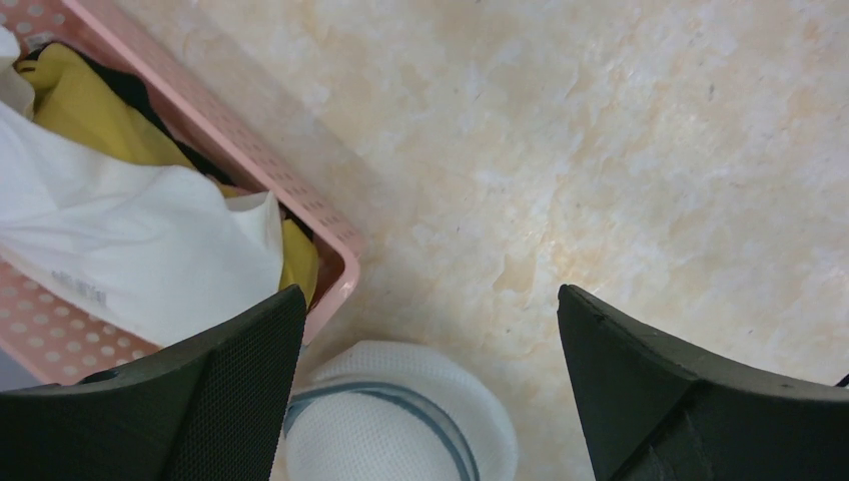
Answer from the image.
The distance from the camera to the pink basket at x=63, y=343 is 307 mm.
The arm's lateral step to align the jaws with the pink basket at x=63, y=343 is 264 mm to the left.
